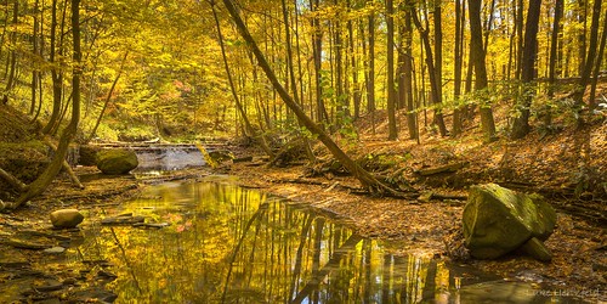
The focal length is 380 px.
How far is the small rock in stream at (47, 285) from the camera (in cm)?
468.0
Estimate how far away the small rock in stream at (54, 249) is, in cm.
620.7
